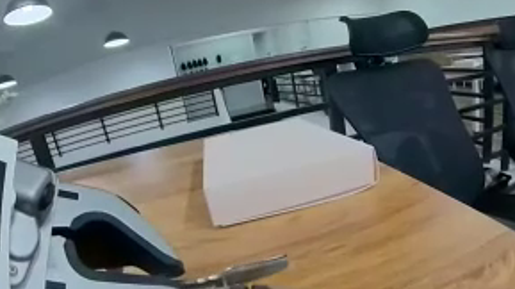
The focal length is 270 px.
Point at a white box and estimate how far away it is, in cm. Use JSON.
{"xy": [282, 166], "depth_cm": 35.4}
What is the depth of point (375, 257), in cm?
24.2
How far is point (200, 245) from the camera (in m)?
0.320
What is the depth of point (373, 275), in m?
0.221
